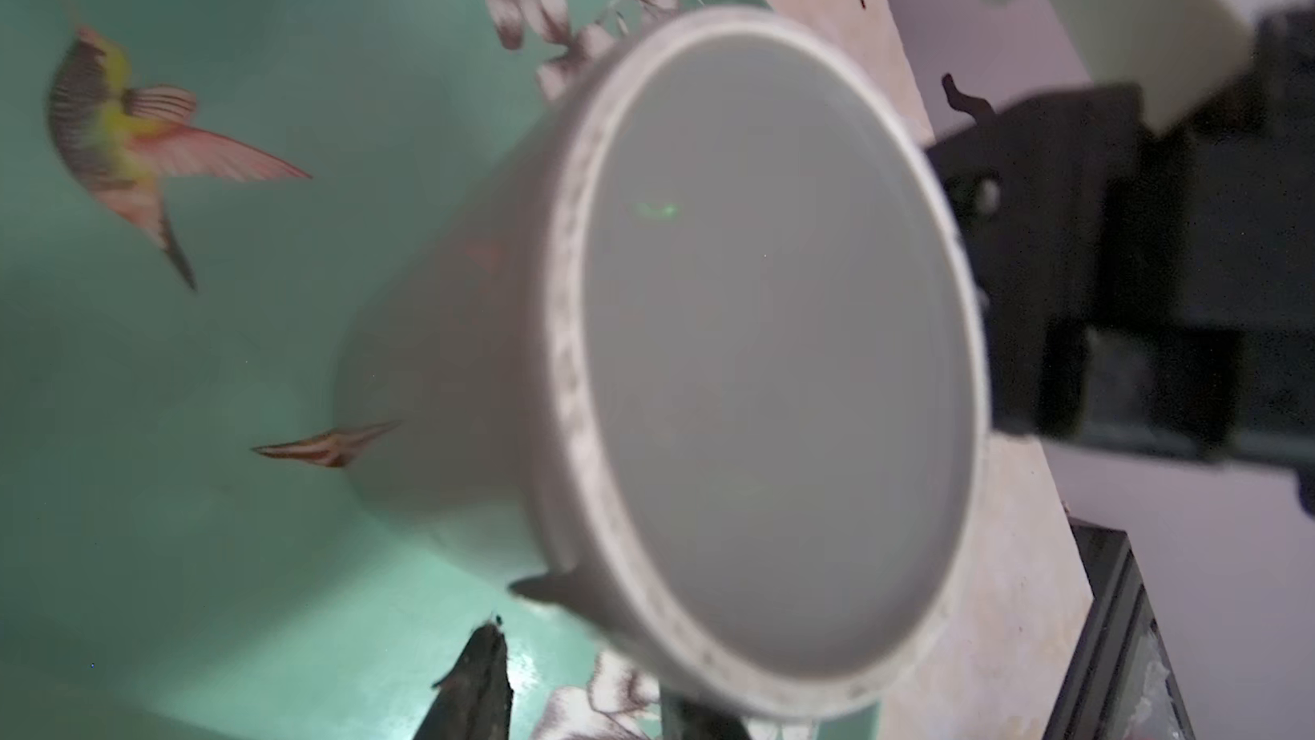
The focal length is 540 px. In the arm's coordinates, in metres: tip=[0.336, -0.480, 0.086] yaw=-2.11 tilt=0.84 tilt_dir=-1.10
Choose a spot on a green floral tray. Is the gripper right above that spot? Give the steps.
Green floral tray: at (116, 621)
Spot straight below the gripper: (453, 598)
Offset right in the picture ≈ -0.073 m
Offset up in the picture ≈ 0.003 m
Picture right, in the arm's axes = (cos(yaw), sin(yaw)) = (cos(-2.11), sin(-2.11)) = (-0.513, -0.858)
Picture up, in the arm's axes = (-sin(yaw), cos(yaw)) = (0.858, -0.513)
Move = offset right × picture right + offset up × picture up = -0.073 × (-0.513, -0.858) + 0.003 × (0.858, -0.513) = (0.040, 0.061) m
Goal = tip + move = (0.336, -0.480) + (0.040, 0.061) = (0.376, -0.419) m
Distance to move = √(0.040² + 0.061²) = 0.073 m
Lined up (within 0.02 m)? 0.073 ≥ 0.02, so no
